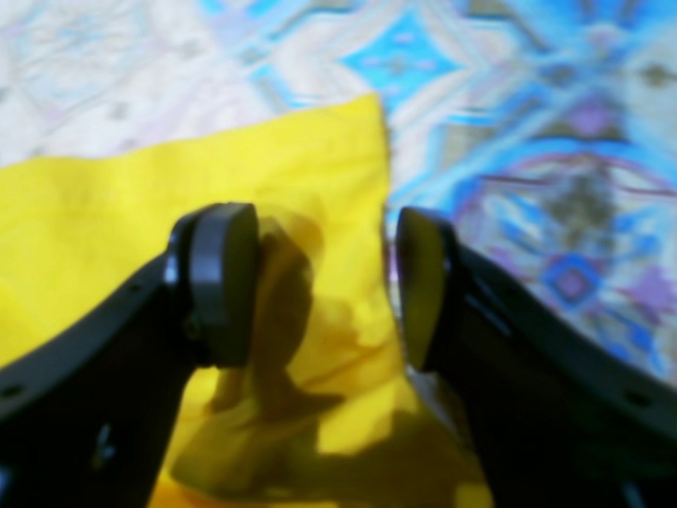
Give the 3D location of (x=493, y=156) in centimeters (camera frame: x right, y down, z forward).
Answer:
(4.8, -3.0, 12.2)

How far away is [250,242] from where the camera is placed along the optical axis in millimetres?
100

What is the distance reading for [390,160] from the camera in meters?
0.125

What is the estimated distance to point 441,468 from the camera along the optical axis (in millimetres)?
108

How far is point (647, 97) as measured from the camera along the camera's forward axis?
4.74 inches

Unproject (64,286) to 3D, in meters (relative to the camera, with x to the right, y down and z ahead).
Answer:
(-0.093, 0.011, 0.127)

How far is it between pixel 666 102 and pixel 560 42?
0.036 m

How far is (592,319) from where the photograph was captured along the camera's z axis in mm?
113

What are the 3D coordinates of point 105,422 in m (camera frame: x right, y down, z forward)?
(-0.039, 0.028, 0.062)

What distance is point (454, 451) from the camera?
4.24 inches

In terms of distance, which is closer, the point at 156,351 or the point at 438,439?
the point at 156,351

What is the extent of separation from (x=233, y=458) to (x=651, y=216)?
141mm

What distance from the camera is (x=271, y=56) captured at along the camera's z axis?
0.134 m

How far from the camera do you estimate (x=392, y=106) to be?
0.418 ft

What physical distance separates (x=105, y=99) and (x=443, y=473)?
166 mm

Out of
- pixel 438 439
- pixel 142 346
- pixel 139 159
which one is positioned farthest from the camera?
pixel 139 159

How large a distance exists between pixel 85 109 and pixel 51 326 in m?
0.078

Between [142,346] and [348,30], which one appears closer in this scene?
[142,346]

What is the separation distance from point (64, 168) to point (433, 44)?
13.5 centimetres

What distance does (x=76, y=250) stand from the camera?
0.128 meters

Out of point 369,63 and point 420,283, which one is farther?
point 369,63

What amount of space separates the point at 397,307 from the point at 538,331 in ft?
0.176

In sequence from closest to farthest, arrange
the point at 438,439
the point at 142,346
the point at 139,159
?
the point at 142,346, the point at 438,439, the point at 139,159
